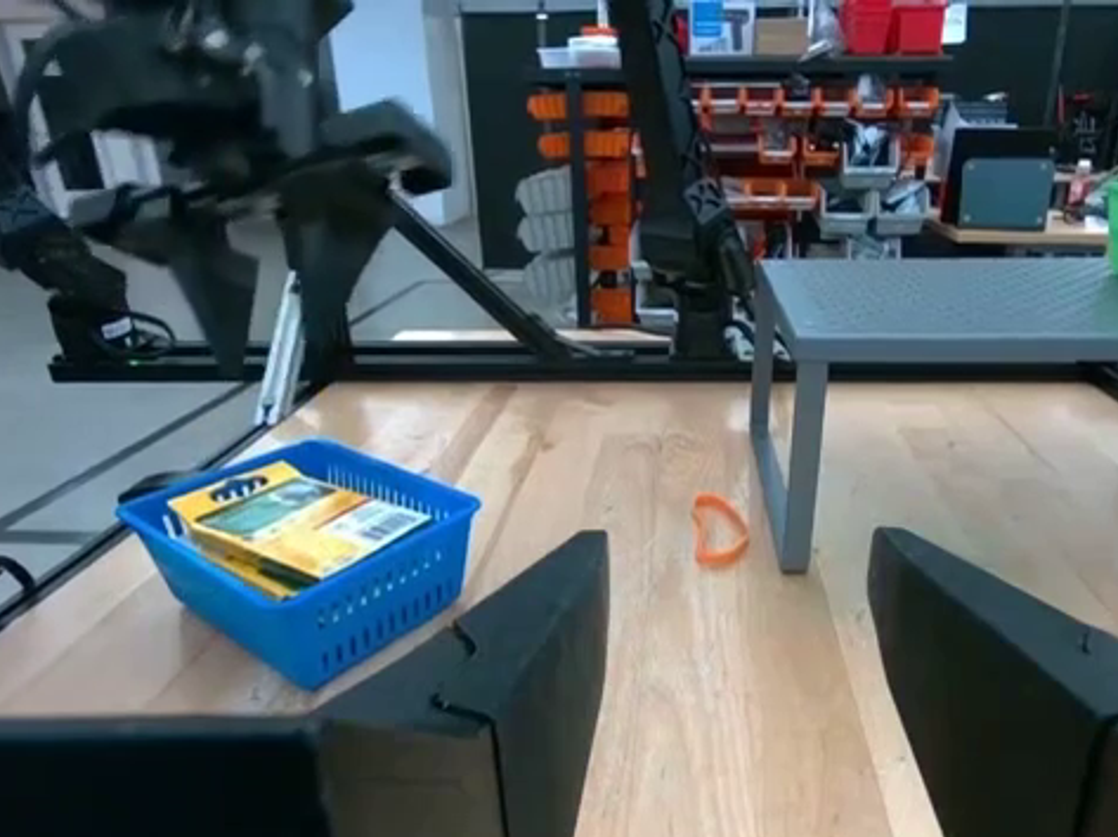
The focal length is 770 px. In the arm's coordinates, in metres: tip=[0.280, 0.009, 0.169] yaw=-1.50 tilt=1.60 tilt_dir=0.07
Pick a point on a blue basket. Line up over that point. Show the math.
Blue basket: pixel (315, 630)
Spot straight below the gripper: below the image
Gap right in the image ~ -0.161 m
Gap up in the image ~ 0.182 m
Image right, in the arm's axes = (cos(yaw), sin(yaw)) = (cos(-1.50), sin(-1.50)) = (0.071, -0.997)
Image up, in the arm's axes = (-sin(yaw), cos(yaw)) = (0.997, 0.071)
Move = gap right * image right + gap up * image up = -0.161 * (0.071, -0.997) + 0.182 * (0.997, 0.071) = (0.170, 0.173) m
Goal = tip + move = (0.280, 0.009) + (0.170, 0.173) = (0.450, 0.182) m
Distance to move = sqrt(0.170**2 + 0.173**2) = 0.243 m
Lined up to begin with (within 0.02 m)? 0.243 >= 0.02, so no
